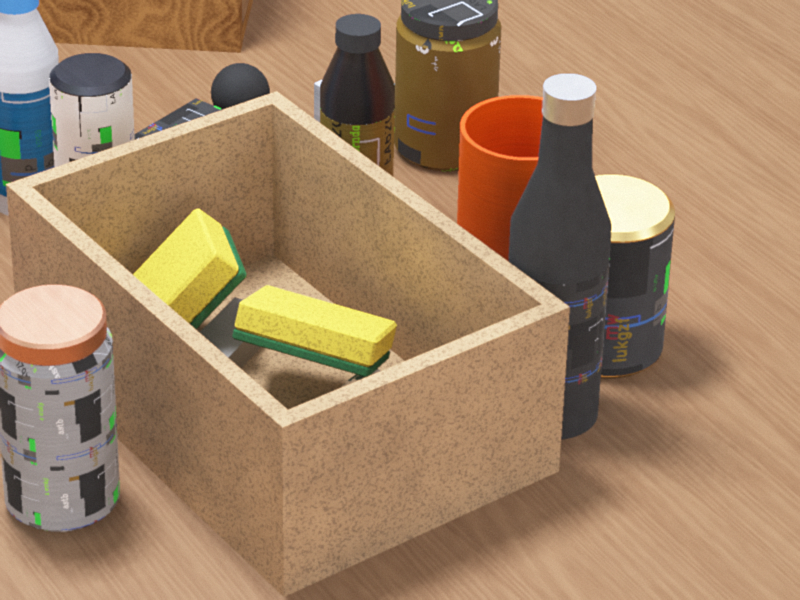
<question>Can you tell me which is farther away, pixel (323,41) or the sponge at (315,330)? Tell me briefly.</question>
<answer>Pixel (323,41) is deeper.</answer>
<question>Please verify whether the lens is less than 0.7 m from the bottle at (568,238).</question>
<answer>no</answer>
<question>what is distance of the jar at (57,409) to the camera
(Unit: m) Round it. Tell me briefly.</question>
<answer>Estimated at 1.5 m.</answer>
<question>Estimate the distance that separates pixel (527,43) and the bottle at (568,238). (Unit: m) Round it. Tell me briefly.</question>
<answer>0.5 m</answer>
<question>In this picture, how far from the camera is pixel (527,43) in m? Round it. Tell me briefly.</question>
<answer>Around 2.1 m.</answer>
